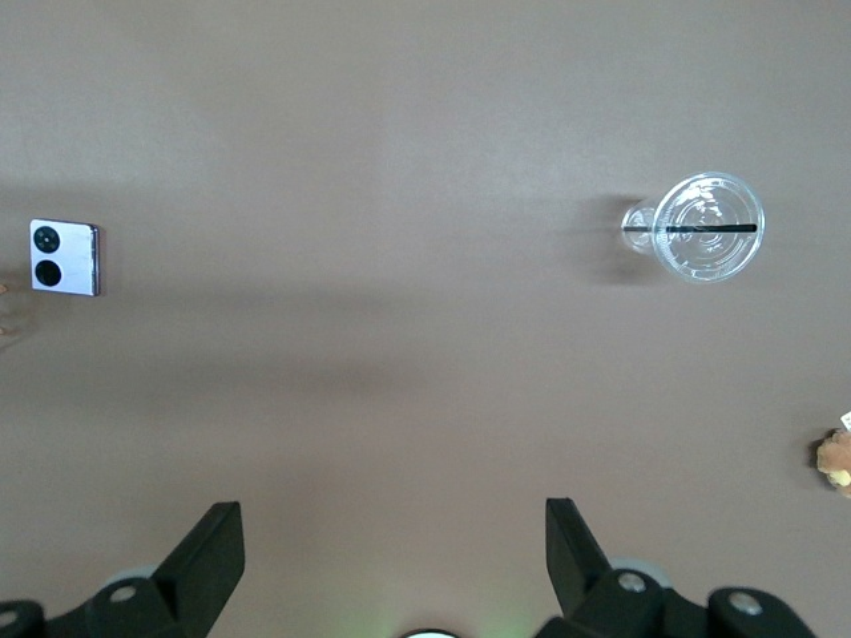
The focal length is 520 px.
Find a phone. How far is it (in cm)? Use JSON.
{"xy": [65, 257], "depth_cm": 60.7}
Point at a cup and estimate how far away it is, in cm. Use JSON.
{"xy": [708, 227], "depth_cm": 45.4}
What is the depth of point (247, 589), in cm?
69.8
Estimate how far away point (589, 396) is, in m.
0.631
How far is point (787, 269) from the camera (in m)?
0.593
